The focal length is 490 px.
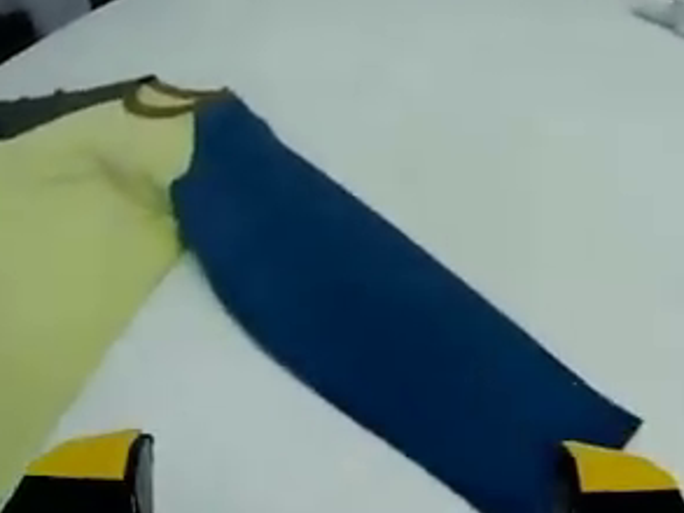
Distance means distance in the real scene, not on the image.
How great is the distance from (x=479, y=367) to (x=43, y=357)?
10.19 inches

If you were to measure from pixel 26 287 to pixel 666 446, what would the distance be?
414 mm

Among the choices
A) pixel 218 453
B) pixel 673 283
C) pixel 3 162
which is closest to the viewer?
pixel 218 453

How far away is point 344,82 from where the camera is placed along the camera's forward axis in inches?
19.06

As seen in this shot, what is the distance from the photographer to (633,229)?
0.309 metres

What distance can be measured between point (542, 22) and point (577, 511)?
68.7 cm

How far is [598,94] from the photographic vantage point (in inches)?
17.52

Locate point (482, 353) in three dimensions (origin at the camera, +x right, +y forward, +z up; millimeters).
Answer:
(75, 254, -53)

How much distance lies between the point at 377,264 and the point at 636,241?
0.602ft

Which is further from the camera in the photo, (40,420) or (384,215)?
(384,215)

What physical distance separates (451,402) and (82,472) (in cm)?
18.8

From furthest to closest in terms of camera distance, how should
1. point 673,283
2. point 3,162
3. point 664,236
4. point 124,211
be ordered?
point 3,162 → point 124,211 → point 664,236 → point 673,283

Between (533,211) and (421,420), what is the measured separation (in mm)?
179

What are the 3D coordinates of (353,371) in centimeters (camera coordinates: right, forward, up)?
(0.6, 25.3, -6.0)

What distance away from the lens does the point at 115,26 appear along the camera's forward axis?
72.5cm

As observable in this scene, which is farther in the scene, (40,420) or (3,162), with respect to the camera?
(3,162)

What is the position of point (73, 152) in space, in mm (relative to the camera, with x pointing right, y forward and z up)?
(-264, 427, 98)

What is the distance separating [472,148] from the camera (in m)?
0.388

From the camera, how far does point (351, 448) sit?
0.226 metres

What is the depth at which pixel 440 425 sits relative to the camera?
8.96 inches

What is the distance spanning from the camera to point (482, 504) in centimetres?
19.8

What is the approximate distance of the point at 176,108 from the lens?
0.462 meters

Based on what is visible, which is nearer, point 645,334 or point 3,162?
point 645,334
